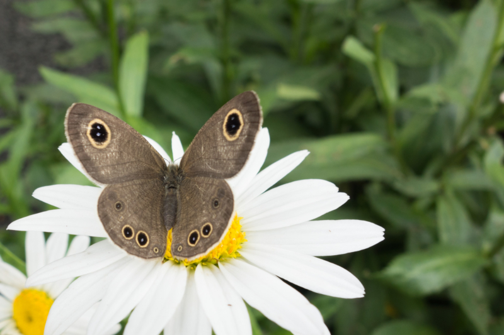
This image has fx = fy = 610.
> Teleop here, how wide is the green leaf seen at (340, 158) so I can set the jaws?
The green leaf seen at (340, 158) is approximately 16 mm in width.
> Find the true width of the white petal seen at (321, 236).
The true width of the white petal seen at (321, 236) is 7 mm.
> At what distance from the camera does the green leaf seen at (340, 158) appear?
The scene depth at the green leaf seen at (340, 158) is 203 mm.
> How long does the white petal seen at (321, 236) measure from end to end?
The estimate for the length of the white petal seen at (321, 236) is 28 mm.
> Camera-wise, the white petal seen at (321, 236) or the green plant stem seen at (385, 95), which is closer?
Looking at the white petal seen at (321, 236) and the green plant stem seen at (385, 95), what sits nearer the lens is the white petal.
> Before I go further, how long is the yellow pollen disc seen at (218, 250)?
The overall length of the yellow pollen disc seen at (218, 250) works out to 19 mm.
